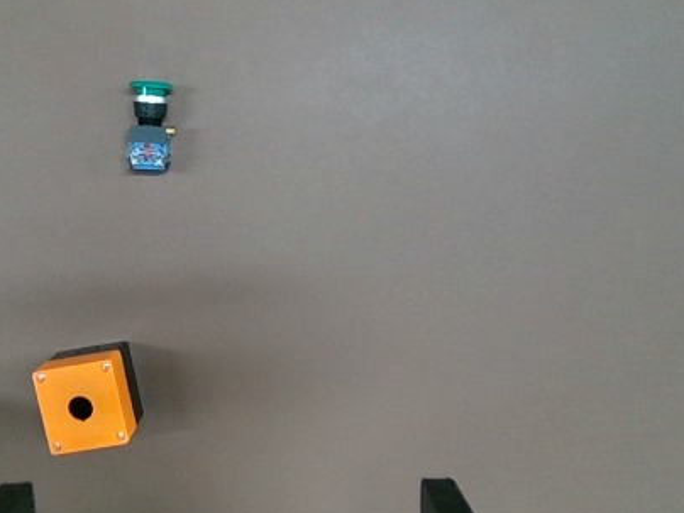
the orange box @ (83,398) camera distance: 56.0 cm
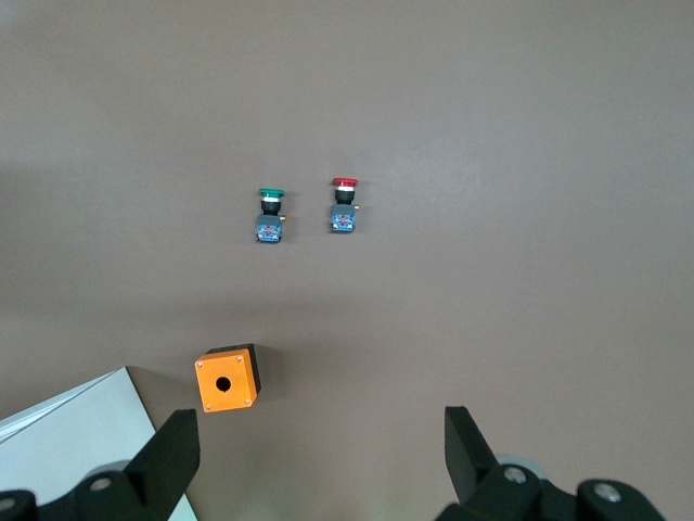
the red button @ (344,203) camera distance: 62.3 cm
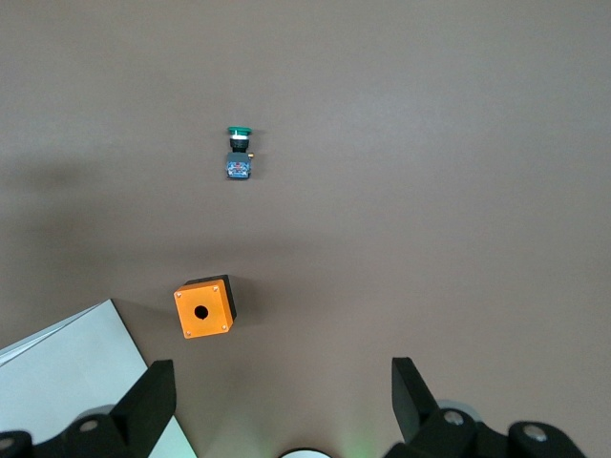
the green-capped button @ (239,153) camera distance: 56.8 cm
